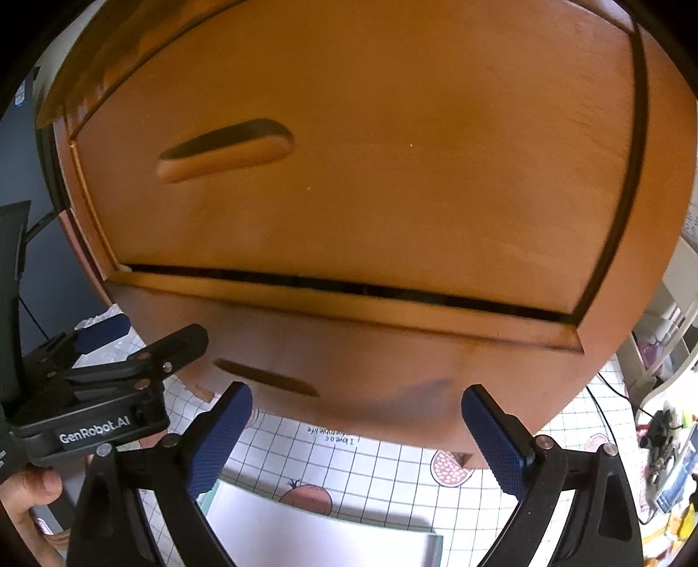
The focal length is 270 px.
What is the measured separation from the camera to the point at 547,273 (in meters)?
0.101

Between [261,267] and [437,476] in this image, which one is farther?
[437,476]

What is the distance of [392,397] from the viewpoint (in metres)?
0.172

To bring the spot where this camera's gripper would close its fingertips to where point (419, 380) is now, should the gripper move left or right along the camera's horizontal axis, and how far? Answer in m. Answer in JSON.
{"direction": "right", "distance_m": 0.038}

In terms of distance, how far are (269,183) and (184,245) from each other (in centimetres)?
9.0

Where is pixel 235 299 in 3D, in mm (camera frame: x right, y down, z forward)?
(-70, -5, 149)

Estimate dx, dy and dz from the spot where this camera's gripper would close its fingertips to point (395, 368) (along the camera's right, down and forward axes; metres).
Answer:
(0.023, -0.002, 0.021)

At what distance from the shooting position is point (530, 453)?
0.063 meters

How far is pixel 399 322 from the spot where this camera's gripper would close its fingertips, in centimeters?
3.6

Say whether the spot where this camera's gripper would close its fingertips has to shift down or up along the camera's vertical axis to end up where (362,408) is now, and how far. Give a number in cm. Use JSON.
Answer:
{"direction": "down", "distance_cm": 3.9}

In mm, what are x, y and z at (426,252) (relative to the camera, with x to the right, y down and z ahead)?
(33, -25, 116)

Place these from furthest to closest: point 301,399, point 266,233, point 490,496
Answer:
point 490,496 > point 301,399 > point 266,233

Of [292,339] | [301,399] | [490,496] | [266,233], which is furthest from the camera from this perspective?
[490,496]

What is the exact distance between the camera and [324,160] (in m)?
0.099

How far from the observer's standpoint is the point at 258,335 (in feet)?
0.534

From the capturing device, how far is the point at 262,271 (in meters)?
0.151

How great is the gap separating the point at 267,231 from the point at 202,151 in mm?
60

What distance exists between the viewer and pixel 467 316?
4.70 inches

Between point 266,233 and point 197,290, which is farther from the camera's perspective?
point 197,290

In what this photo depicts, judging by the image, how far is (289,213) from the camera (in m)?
0.121

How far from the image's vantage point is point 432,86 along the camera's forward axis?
67mm

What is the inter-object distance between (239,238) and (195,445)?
11.1cm

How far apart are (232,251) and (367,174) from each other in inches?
3.69

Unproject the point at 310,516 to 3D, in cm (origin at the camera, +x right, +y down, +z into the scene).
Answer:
(-5.3, 25.7, 25.4)

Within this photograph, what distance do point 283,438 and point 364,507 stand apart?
0.488 feet

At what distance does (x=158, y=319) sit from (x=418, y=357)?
0.223 metres

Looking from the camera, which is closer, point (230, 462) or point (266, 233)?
point (266, 233)
